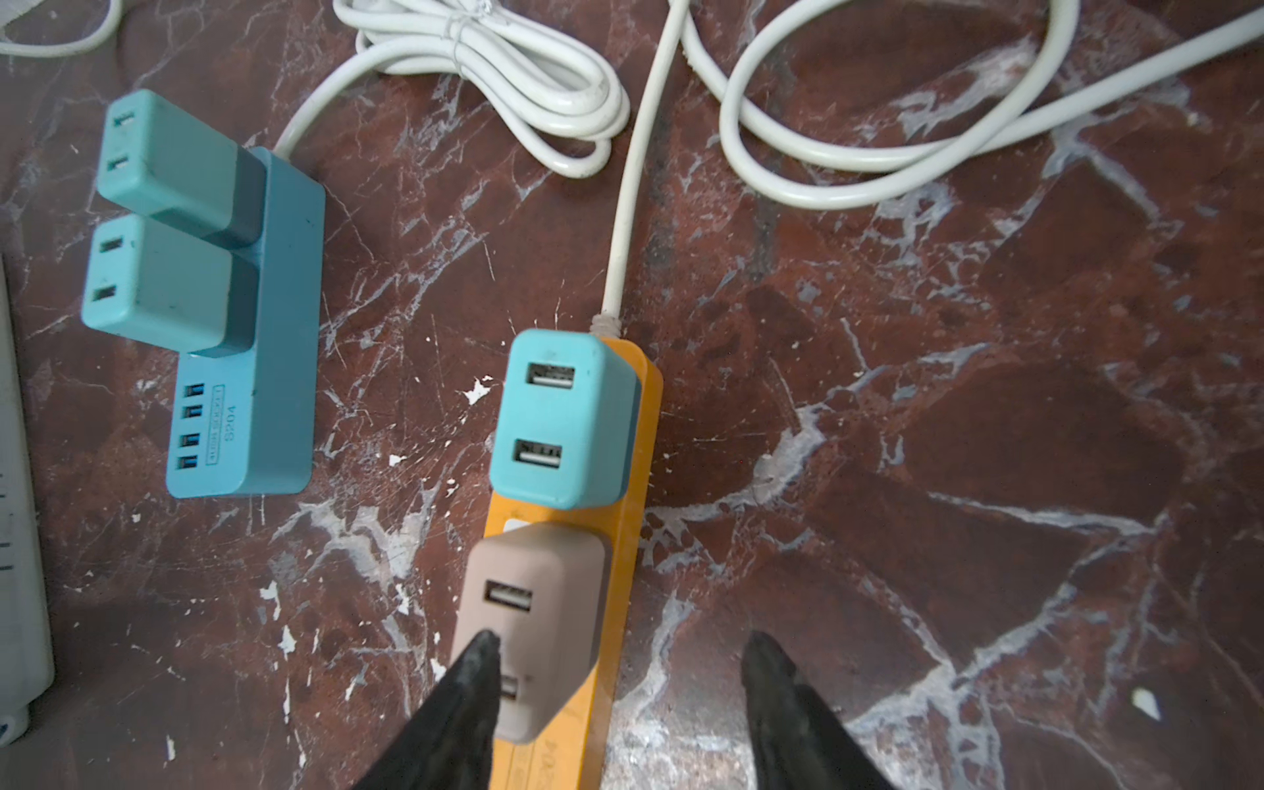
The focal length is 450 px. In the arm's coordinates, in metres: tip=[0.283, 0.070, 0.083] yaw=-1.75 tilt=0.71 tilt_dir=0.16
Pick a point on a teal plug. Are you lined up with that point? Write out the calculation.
Teal plug: pixel (553, 416)
Spot straight below the gripper: (674, 584)
Error right in the image ~ -0.017 m
Error up in the image ~ 0.048 m
Image right, in the arm's axes = (cos(yaw), sin(yaw)) = (cos(-1.75), sin(-1.75)) = (-0.178, -0.984)
Image up, in the arm's axes = (-sin(yaw), cos(yaw)) = (0.984, -0.178)
Move = error right * image right + error up * image up = -0.017 * (-0.178, -0.984) + 0.048 * (0.984, -0.178) = (0.050, 0.008) m
Target = tip + move = (0.283, 0.070) + (0.050, 0.008) = (0.333, 0.078) m
Length of the move = sqrt(0.050**2 + 0.008**2) = 0.051 m
Lined up (within 0.02 m)? 0.051 >= 0.02, so no
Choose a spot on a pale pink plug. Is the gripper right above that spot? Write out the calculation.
Pale pink plug: pixel (534, 569)
Spot straight below the gripper: (674, 584)
Error right in the image ~ -0.022 m
Error up in the image ~ 0.014 m
Image right, in the arm's axes = (cos(yaw), sin(yaw)) = (cos(-1.75), sin(-1.75)) = (-0.178, -0.984)
Image up, in the arm's axes = (-sin(yaw), cos(yaw)) = (0.984, -0.178)
Move = error right * image right + error up * image up = -0.022 * (-0.178, -0.984) + 0.014 * (0.984, -0.178) = (0.018, 0.019) m
Target = tip + move = (0.283, 0.070) + (0.018, 0.019) = (0.301, 0.089) m
Length of the move = sqrt(0.018**2 + 0.019**2) = 0.026 m
Lined up (within 0.02 m)? 0.026 >= 0.02, so no
